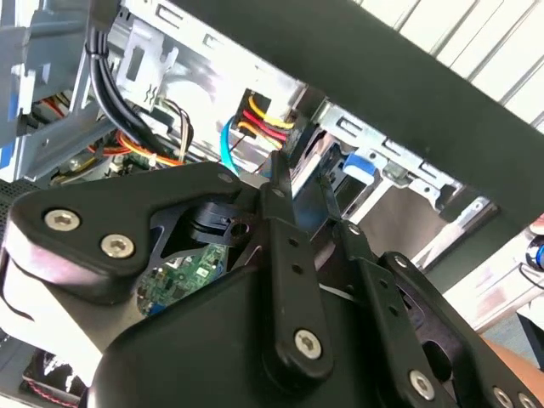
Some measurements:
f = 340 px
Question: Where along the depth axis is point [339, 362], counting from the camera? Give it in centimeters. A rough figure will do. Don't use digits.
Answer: seven centimetres

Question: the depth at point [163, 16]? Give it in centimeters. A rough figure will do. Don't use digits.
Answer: fourteen centimetres

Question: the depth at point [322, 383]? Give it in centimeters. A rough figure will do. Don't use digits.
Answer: six centimetres

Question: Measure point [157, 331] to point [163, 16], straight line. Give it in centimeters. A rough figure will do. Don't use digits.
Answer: thirteen centimetres

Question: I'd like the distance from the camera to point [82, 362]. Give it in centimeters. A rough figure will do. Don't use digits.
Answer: six centimetres

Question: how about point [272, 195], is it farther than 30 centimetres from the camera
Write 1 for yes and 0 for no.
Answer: 0

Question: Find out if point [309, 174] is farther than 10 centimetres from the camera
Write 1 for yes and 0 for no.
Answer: 1

